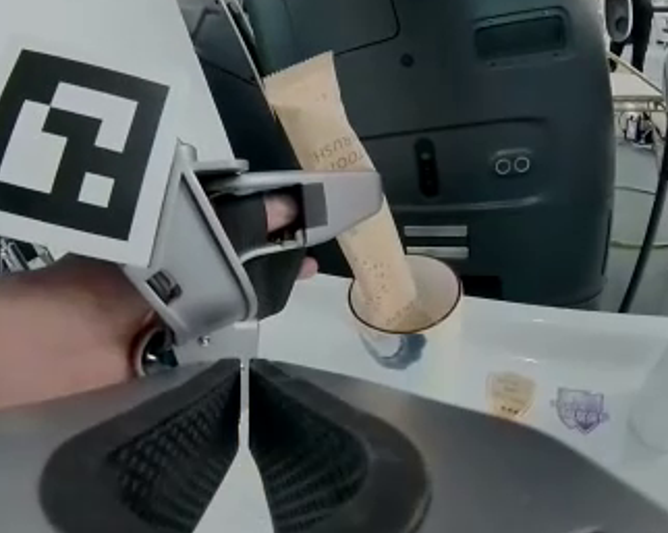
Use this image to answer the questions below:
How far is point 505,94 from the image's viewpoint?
1.161 feet

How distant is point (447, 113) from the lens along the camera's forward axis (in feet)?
1.287

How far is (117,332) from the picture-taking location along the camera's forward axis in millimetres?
100

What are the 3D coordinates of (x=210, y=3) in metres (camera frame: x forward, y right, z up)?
(0.562, -0.274, 0.653)

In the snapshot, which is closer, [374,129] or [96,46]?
[96,46]

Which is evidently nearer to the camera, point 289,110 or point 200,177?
point 200,177

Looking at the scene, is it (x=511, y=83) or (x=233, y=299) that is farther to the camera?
(x=511, y=83)

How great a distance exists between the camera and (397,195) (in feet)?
1.628

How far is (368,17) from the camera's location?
13.45 inches

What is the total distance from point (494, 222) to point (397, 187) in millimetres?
154

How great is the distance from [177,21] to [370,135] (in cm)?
31.3

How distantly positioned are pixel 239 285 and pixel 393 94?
402 mm

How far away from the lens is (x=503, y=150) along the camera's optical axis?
399mm

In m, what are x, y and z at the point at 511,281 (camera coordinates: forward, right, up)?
(0.508, 0.286, -0.030)

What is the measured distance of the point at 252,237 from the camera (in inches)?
4.72

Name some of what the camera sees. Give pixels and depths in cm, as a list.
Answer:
- small cup (405, 303): 22.2 cm

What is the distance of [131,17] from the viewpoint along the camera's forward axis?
214 millimetres

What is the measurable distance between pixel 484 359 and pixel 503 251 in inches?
11.38
